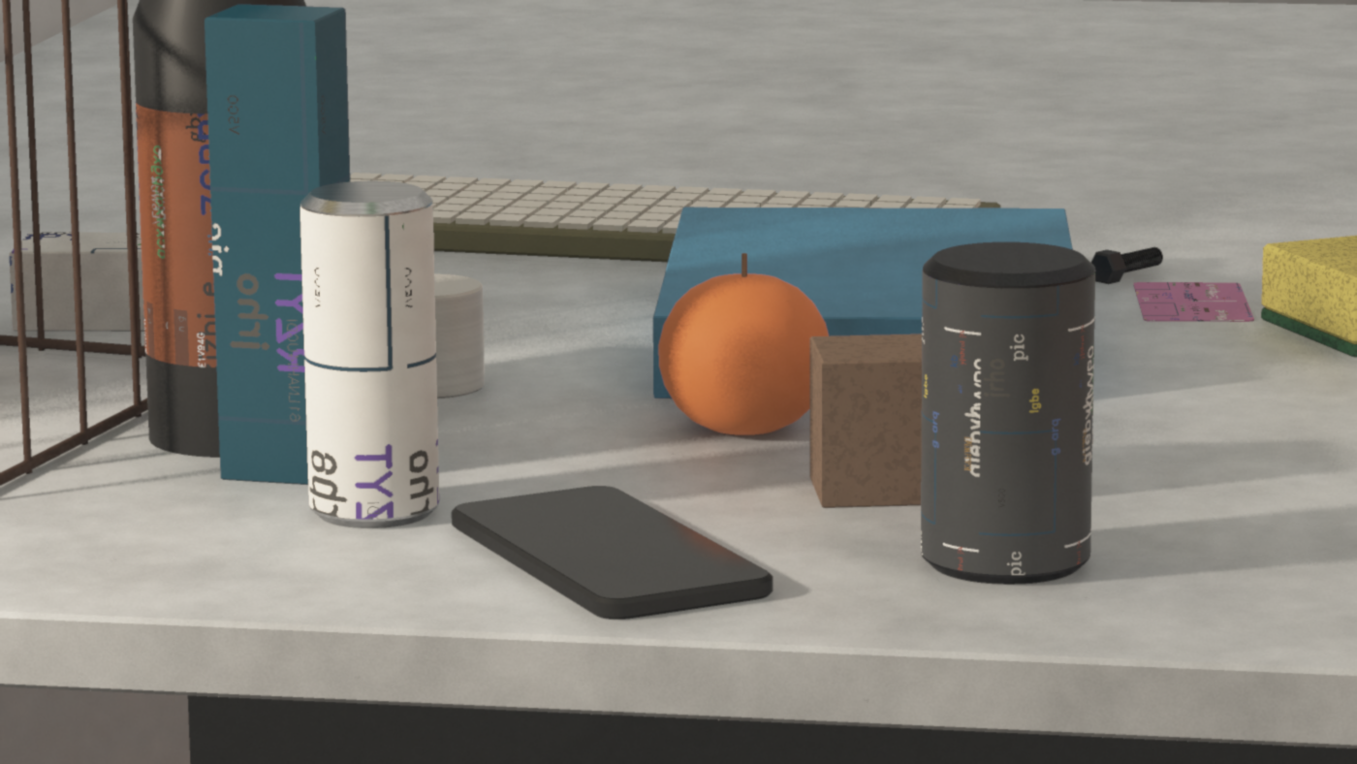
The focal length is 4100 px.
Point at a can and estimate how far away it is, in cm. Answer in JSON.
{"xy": [1007, 411], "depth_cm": 155.2}
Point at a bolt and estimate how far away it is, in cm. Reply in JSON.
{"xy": [1123, 263], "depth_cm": 209.1}
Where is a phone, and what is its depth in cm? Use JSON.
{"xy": [612, 552], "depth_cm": 159.1}
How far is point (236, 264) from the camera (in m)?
1.706
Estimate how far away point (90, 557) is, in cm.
161.8
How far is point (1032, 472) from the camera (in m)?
1.559
